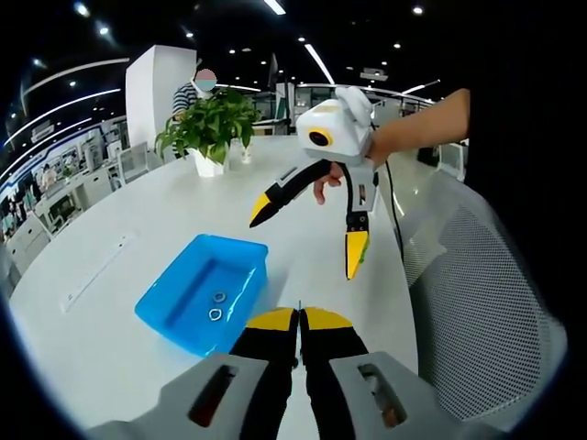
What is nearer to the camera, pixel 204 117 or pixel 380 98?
pixel 204 117

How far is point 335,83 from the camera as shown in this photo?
491.3 centimetres

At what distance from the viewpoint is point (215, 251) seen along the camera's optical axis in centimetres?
28.8

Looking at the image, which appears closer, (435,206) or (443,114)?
(443,114)

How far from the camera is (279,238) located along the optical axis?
14.29 inches

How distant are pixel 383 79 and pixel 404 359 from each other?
6396 millimetres

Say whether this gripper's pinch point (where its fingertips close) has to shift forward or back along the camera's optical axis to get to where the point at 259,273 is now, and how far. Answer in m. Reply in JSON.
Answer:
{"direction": "forward", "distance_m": 0.128}

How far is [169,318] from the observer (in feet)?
0.635

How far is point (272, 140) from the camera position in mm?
1436

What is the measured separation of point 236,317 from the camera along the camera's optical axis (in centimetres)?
18.3

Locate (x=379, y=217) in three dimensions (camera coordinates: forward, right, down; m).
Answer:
(0.428, 0.193, -0.007)

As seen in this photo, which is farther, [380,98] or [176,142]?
[380,98]

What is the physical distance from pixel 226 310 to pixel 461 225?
366 mm

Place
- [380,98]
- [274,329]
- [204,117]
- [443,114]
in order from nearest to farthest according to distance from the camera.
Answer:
1. [274,329]
2. [443,114]
3. [204,117]
4. [380,98]

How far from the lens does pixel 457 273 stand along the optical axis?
19.6 centimetres

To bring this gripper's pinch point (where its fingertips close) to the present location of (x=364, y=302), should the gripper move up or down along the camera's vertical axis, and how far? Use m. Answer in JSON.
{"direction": "down", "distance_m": 0.052}

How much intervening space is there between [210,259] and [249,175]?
18.01 inches

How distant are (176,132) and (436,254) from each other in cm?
78.7

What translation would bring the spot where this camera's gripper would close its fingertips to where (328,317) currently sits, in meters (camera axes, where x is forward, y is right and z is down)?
(-0.023, 0.013, -0.008)

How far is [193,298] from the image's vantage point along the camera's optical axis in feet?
0.762

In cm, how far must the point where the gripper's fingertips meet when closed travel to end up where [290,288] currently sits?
15.2

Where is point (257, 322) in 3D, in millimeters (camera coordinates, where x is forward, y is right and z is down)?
(86, -20, 50)

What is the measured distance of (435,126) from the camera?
0.197 m

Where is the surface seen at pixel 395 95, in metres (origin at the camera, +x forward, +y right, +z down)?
(4.519, 3.063, -3.887)

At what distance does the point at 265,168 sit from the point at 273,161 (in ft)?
0.340

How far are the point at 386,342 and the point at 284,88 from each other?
85.74 inches

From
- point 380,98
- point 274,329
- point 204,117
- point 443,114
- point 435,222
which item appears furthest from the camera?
point 380,98
